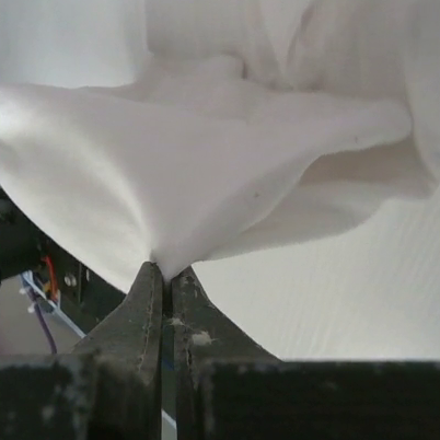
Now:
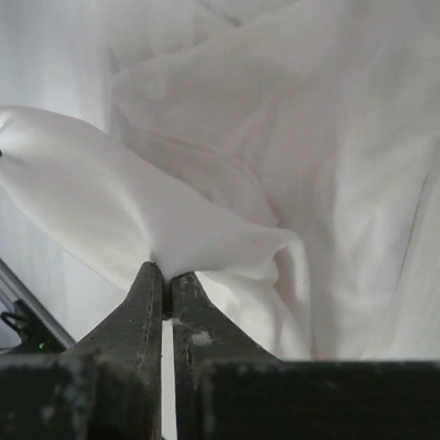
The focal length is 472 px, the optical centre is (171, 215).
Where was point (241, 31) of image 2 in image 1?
out of view
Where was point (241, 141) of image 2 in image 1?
out of view
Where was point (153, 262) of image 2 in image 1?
on the gripper
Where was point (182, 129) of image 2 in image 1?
out of view
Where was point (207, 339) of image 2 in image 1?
on the gripper
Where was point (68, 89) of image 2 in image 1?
out of view
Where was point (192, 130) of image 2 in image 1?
out of view
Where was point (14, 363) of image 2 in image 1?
on the gripper
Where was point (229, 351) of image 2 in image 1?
on the gripper
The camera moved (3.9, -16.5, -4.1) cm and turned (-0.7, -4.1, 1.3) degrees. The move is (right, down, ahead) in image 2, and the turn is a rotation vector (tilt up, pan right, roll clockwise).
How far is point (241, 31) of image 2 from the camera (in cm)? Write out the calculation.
Match in image 1: out of view, so can't triangulate
Depth ≈ 25.9 cm
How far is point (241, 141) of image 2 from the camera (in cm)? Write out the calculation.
Match in image 1: out of view, so can't triangulate
Depth ≈ 28.0 cm
